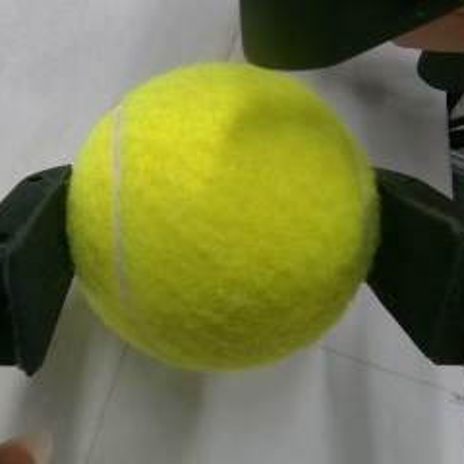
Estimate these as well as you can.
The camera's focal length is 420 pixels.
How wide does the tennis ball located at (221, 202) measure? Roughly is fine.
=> 6 centimeters.
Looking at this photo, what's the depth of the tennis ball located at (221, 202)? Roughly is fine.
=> 6 centimeters.
